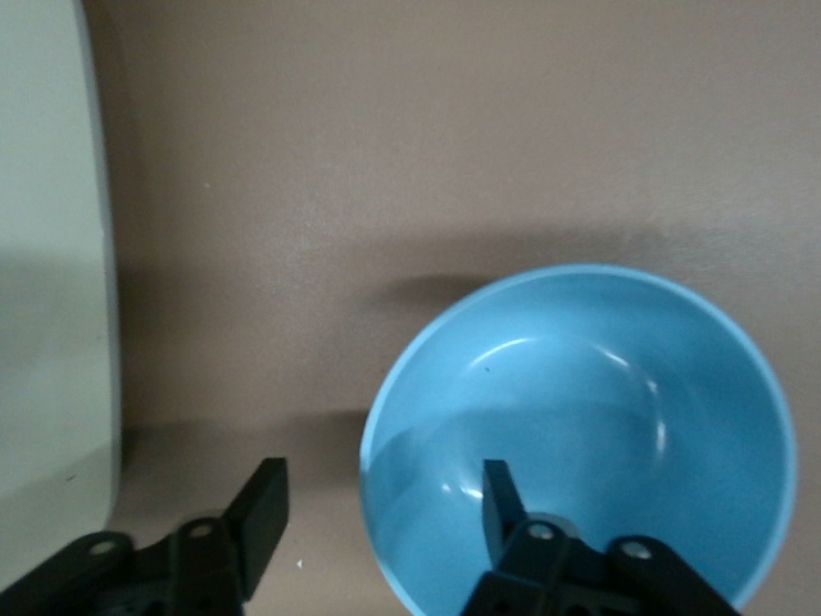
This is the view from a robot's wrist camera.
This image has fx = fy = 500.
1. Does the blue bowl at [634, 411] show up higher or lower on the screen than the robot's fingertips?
higher
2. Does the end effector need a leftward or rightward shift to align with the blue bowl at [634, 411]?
right
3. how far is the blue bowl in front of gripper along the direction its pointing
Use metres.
0.027 metres
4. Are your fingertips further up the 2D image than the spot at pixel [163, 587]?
yes
